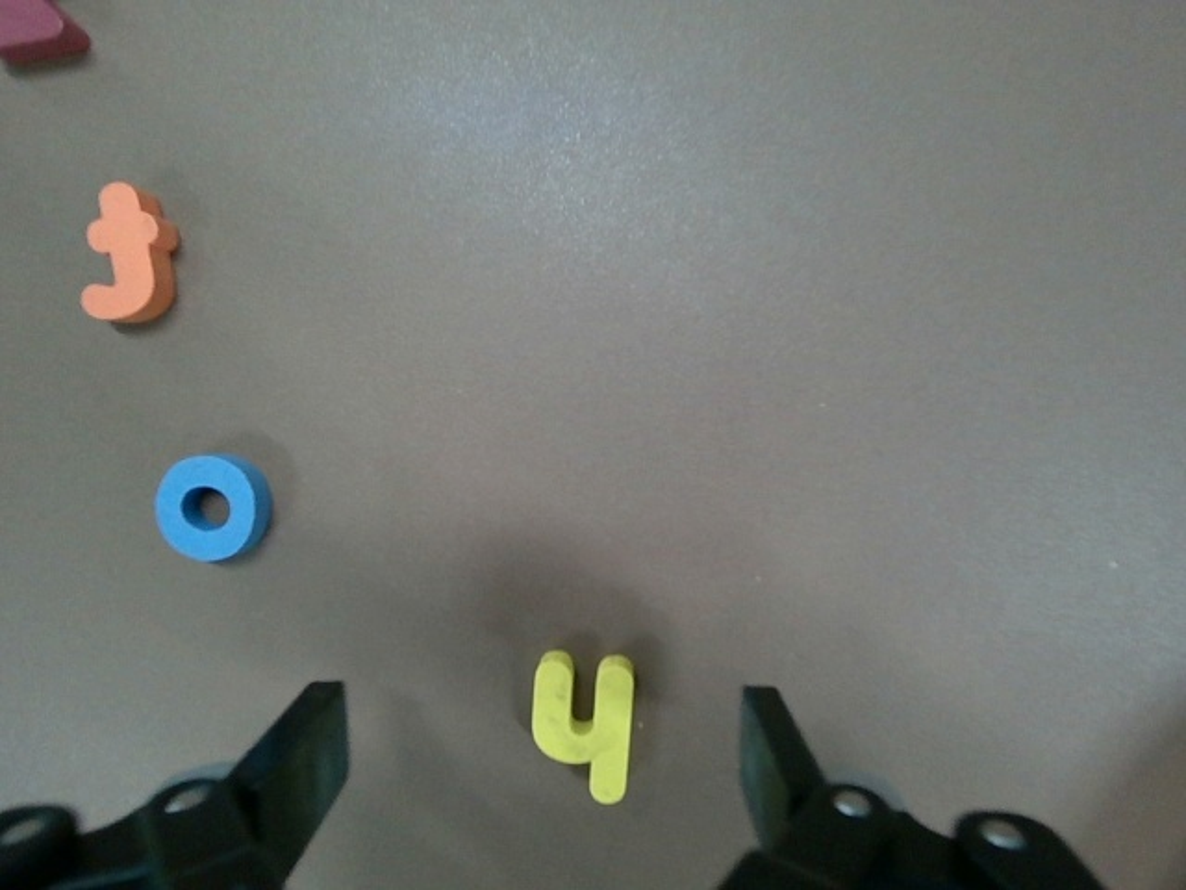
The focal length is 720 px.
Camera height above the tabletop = 17.1 centimeters
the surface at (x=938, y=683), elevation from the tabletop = 0.0 centimeters
